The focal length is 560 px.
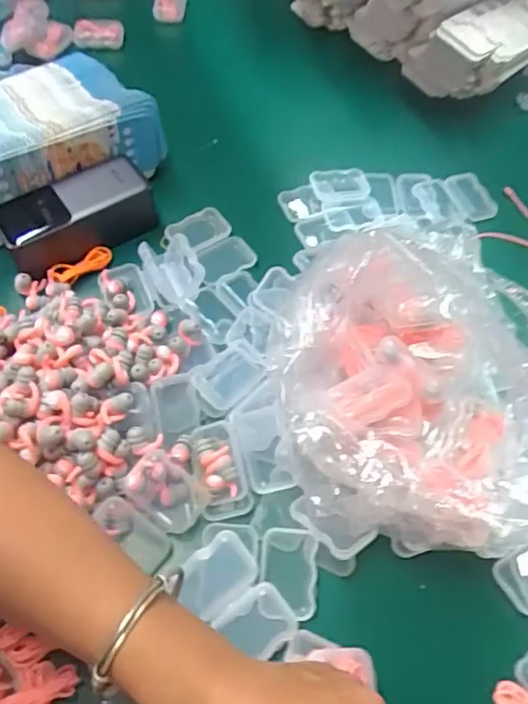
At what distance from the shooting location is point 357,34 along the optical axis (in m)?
0.695

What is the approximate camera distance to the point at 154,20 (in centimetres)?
76.9

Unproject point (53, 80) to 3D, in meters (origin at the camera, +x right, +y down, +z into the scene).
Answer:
(-0.209, -0.270, 0.556)

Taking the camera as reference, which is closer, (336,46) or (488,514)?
(488,514)

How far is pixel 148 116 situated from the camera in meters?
0.513

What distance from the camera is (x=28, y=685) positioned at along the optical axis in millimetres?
334

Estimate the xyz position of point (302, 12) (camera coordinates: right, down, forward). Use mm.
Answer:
(48, -425, 696)

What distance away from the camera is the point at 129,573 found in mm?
270

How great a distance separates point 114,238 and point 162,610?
347 millimetres

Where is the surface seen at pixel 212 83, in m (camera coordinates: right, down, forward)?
(-0.079, -0.410, 0.853)

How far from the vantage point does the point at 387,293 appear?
0.415 m

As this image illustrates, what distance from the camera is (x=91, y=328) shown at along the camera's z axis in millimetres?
423

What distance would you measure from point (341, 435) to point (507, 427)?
0.122 metres

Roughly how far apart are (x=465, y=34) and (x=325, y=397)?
0.462 meters

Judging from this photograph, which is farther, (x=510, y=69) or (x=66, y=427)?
(x=510, y=69)

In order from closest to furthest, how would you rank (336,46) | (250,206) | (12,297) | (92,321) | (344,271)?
(344,271), (92,321), (12,297), (336,46), (250,206)

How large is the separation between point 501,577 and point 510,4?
58.0 centimetres

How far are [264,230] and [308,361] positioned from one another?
29.09 inches

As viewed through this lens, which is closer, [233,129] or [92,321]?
[92,321]

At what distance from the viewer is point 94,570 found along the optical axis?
0.263 m

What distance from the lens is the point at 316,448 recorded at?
0.335 metres

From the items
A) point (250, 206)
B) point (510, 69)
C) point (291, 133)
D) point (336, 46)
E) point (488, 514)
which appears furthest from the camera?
point (250, 206)

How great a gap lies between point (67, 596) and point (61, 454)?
13.7cm
